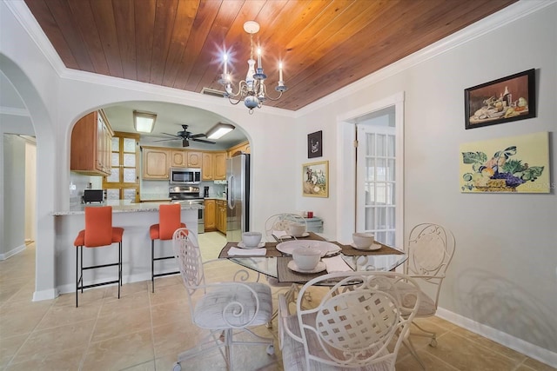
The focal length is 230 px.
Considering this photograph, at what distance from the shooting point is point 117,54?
7.46 ft

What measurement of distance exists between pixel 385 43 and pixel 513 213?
1709 millimetres

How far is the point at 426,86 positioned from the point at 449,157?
0.72 meters

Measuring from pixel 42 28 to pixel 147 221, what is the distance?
2116 mm

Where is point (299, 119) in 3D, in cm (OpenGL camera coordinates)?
(37, 114, -404)

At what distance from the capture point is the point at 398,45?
84.3 inches

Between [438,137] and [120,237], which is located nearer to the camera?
[438,137]

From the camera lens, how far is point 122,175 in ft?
18.6

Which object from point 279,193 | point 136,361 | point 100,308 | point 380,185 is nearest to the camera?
point 136,361

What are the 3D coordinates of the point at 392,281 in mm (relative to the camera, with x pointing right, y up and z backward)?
(473, -396, -971)

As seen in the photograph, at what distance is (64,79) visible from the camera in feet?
8.46

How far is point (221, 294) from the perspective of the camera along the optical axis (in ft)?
5.25

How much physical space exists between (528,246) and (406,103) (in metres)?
1.55

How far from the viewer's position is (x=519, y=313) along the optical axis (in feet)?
5.57

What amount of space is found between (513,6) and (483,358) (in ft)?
8.19

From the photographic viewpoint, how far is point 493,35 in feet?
5.93

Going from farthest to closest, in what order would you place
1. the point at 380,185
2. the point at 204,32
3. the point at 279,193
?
the point at 279,193, the point at 380,185, the point at 204,32

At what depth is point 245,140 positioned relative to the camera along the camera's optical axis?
6.25 m

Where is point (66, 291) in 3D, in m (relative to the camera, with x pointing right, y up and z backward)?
(-2.38, -1.19, -2.64)

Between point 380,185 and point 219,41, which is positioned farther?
point 380,185

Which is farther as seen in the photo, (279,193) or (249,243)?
(279,193)

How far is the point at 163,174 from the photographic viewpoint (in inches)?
243

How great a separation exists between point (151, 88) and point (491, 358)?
419cm
